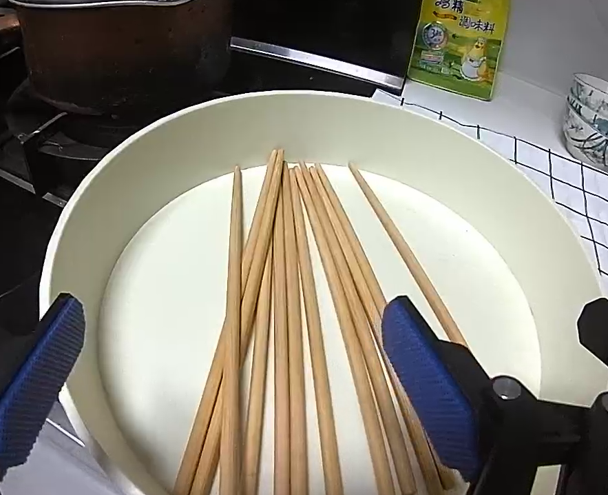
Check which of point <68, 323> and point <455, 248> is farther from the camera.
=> Point <455, 248>.
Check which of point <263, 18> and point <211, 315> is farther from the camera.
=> Point <263, 18>.
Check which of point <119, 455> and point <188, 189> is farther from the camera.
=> Point <188, 189>.
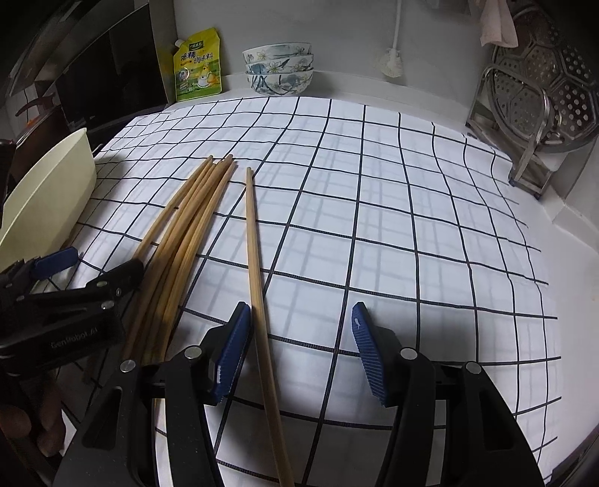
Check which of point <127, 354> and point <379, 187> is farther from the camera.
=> Point <379, 187>.
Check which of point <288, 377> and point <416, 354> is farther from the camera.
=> Point <288, 377>.
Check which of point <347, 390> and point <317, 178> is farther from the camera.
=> Point <317, 178>.
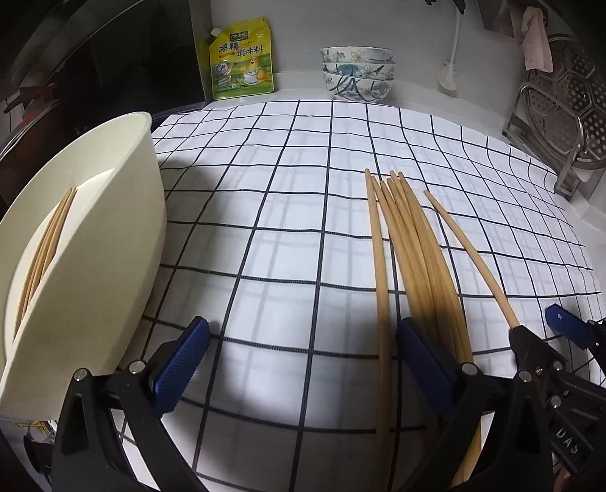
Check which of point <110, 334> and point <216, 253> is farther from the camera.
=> Point <216, 253>.
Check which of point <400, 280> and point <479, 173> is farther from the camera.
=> Point <479, 173>.
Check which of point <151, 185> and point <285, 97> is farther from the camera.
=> Point <285, 97>.
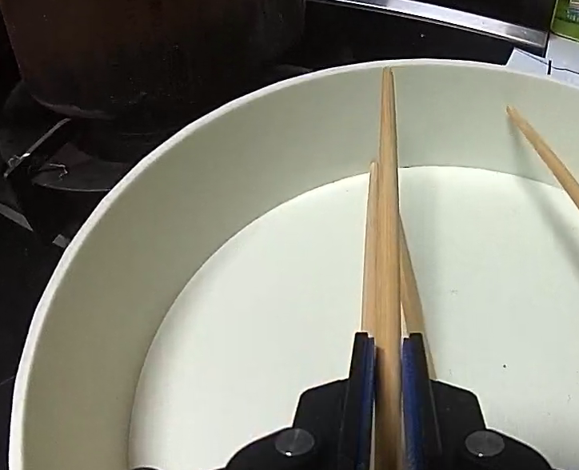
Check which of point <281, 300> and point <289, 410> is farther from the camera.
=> Point <281, 300>.
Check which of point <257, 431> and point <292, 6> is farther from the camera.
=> Point <292, 6>.
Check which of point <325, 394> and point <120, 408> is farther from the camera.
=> Point <120, 408>.
